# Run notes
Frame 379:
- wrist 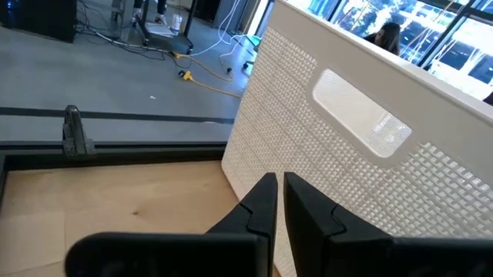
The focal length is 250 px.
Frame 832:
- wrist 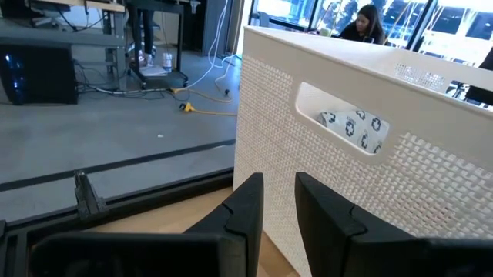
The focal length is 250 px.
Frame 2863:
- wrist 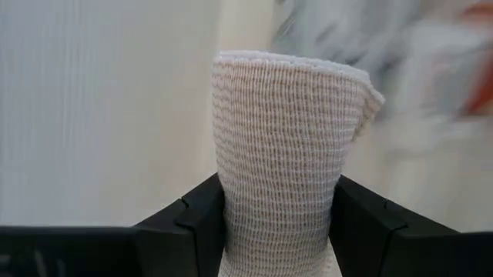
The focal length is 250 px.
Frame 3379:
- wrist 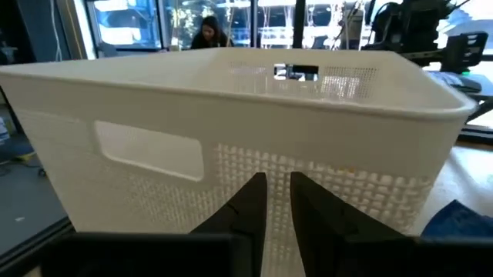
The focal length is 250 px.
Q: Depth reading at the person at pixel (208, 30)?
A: About 274.9 centimetres
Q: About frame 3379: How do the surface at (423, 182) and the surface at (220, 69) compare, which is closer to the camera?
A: The surface at (423, 182)
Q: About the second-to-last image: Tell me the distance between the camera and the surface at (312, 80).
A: About 7.3 centimetres
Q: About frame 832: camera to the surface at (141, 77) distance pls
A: About 250.6 centimetres
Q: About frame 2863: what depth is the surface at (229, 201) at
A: About 8.9 centimetres
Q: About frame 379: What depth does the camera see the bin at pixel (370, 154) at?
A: About 16.0 centimetres
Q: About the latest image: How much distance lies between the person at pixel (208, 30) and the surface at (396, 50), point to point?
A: About 262.5 centimetres
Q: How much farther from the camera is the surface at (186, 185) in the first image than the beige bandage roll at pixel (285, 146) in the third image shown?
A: 21.1 centimetres
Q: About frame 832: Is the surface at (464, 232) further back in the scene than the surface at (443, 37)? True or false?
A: False
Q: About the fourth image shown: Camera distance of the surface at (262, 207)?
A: About 7.8 centimetres
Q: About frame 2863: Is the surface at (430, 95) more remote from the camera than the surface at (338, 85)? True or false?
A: True
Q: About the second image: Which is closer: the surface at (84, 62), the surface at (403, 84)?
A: The surface at (403, 84)
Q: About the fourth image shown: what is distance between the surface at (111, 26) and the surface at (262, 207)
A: About 431.6 centimetres
